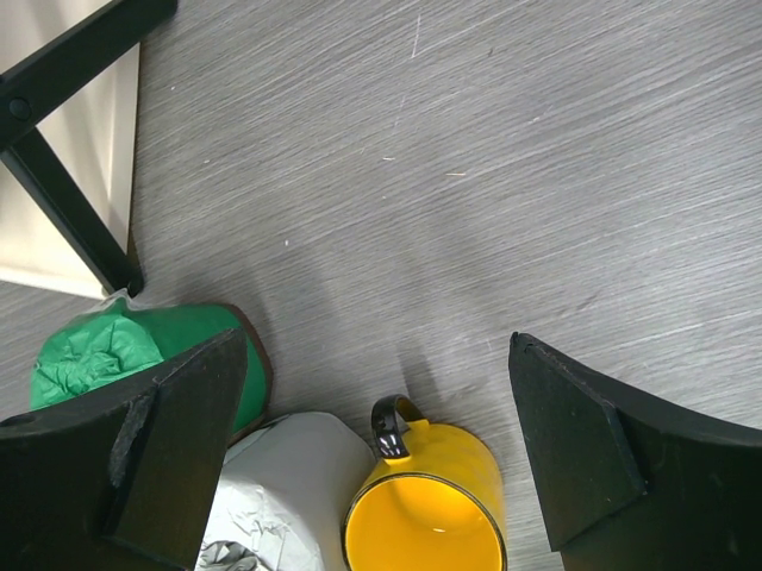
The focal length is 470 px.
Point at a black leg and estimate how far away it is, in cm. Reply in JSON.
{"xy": [30, 159], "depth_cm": 27.1}
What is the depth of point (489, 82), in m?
0.29
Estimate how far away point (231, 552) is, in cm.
24.8
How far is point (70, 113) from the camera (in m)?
0.34
